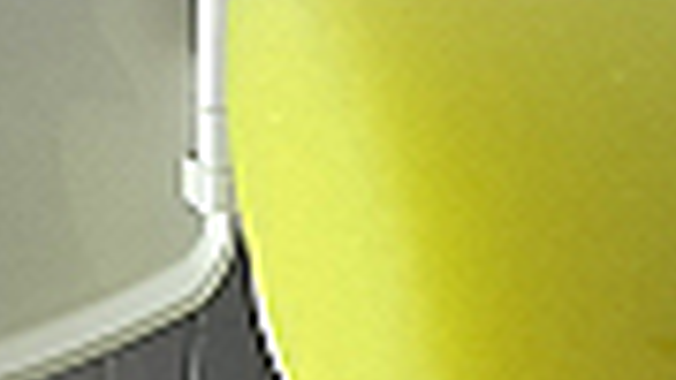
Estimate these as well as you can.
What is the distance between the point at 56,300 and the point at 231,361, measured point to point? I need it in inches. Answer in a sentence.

It's about 17 inches.

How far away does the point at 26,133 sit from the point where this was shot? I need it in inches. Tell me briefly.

Roughly 10 inches.

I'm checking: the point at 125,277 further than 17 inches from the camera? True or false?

false

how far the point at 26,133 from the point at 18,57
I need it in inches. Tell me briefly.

Around 1 inch, point to point.

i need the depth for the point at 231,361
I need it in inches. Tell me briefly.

27 inches.

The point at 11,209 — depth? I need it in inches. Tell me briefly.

Close to 10 inches.

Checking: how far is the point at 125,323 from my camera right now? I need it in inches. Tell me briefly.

Close to 11 inches.

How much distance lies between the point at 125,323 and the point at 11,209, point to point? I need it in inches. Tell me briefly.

Just about 2 inches.

